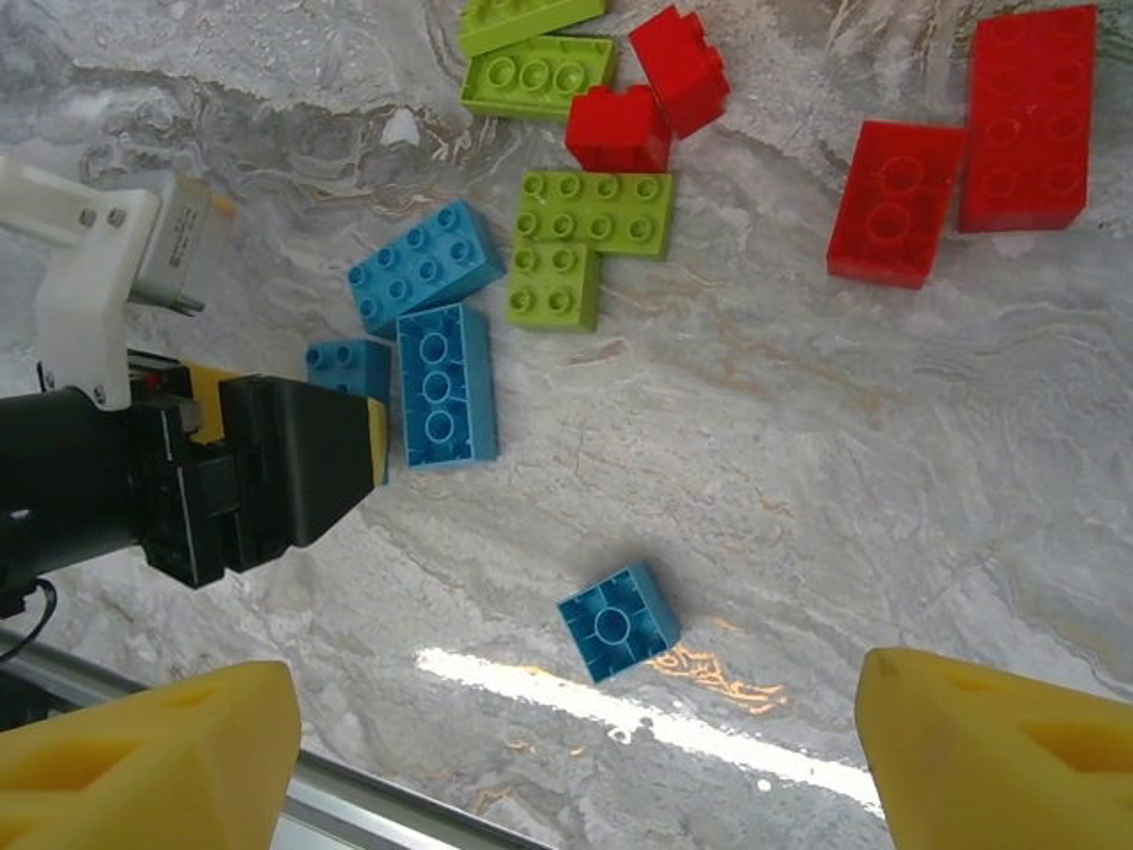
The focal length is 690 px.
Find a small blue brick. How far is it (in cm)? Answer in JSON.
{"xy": [443, 344], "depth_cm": 28.8}
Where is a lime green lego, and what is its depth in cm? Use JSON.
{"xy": [533, 78], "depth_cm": 28.7}
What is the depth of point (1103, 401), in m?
0.216
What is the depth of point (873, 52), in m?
0.248
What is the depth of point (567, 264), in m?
0.263
